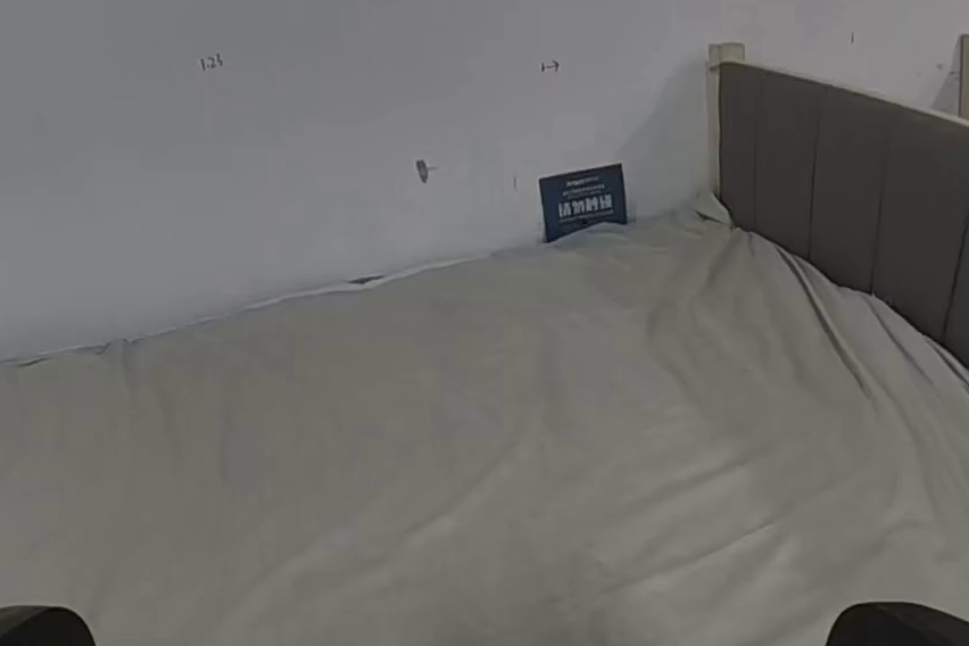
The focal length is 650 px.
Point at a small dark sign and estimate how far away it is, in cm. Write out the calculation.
Location: (593, 196)
Edge pixels: (543, 210), (625, 194)
Size in the image = √((625 - 543)² + (210 - 194)²) = 84 px
Actual size ≈ 17.7 cm
Distance = focal length · actual size / size in the image = 650 · 17.7 / 84 = 137.0 cm
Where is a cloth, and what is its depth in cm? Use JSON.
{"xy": [463, 578], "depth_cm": 56.8}
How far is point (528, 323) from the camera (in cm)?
96.8
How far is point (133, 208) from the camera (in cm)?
112.9
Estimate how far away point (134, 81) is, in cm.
103.6
